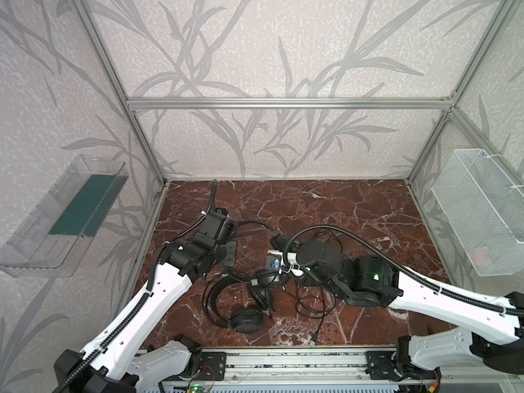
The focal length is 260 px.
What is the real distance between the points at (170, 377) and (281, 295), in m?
0.396
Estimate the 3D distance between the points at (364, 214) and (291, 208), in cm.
31.1
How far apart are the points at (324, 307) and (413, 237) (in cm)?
47.0
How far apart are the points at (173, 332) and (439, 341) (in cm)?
72.3
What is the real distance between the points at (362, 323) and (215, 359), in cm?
46.2
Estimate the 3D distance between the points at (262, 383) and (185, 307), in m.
0.335
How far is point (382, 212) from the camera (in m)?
1.123
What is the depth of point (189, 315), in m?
0.850
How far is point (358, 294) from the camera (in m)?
0.440
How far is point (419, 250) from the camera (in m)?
1.003
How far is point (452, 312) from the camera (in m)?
0.421
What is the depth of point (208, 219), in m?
0.569
